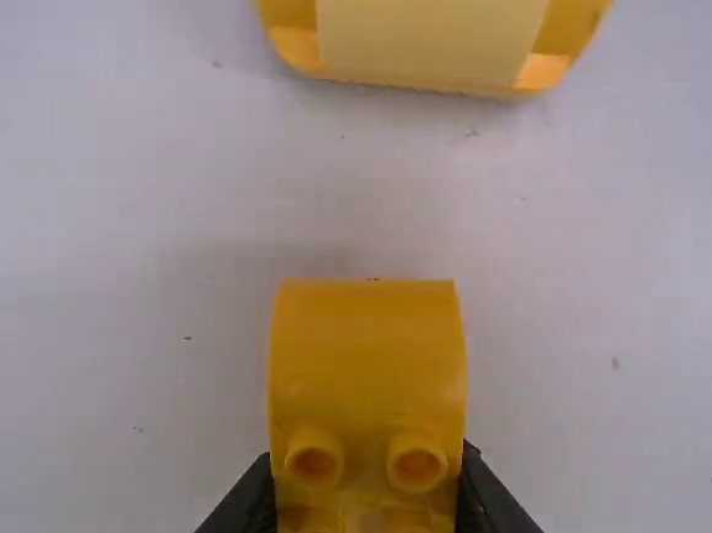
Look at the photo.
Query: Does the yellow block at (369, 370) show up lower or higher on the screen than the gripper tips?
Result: higher
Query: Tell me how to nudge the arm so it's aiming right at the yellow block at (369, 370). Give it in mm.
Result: 0 millimeters right, 30 millimeters up
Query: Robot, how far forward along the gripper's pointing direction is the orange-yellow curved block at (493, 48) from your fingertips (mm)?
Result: 15 millimeters
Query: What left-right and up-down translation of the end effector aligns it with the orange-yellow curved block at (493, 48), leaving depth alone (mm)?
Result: 20 millimeters right, 75 millimeters up
